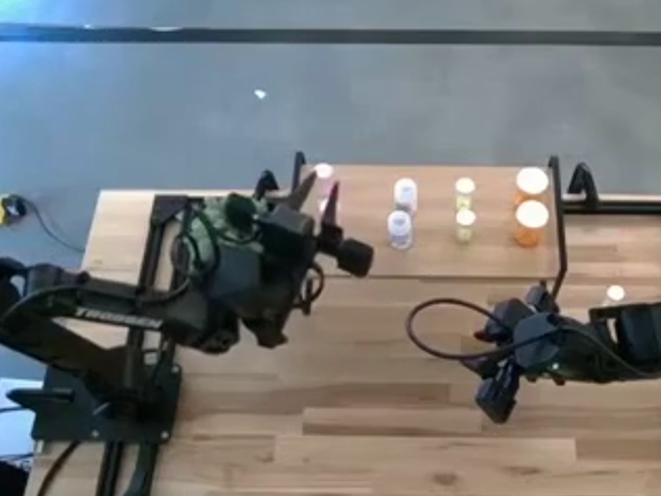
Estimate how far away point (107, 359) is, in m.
0.89
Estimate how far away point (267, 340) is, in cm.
81.2
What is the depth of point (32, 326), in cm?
69.9
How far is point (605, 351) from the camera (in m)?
0.71
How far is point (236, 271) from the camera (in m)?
0.71
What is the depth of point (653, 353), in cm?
69.6
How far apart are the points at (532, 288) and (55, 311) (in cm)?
55.1
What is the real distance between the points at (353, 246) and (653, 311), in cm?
35.1
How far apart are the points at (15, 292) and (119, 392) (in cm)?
20.8
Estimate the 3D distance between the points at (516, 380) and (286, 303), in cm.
29.8
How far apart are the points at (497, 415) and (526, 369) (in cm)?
6.7
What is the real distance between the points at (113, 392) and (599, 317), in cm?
63.8
